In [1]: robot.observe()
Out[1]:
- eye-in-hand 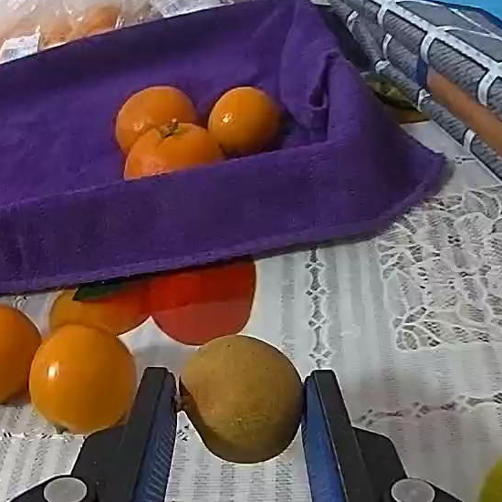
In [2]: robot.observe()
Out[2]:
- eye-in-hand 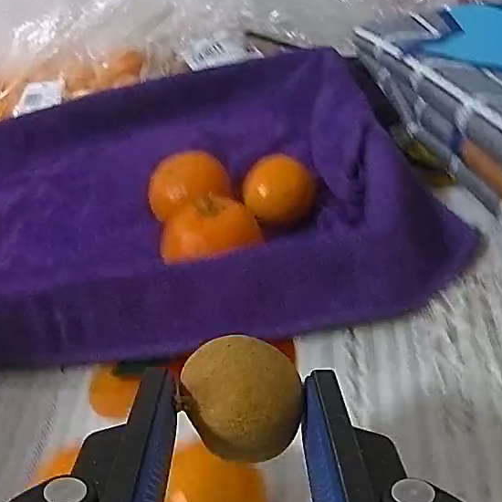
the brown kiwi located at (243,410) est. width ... 24 millimetres
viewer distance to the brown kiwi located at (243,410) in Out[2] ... 109 millimetres
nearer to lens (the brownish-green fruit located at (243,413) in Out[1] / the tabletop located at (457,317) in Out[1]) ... the brownish-green fruit
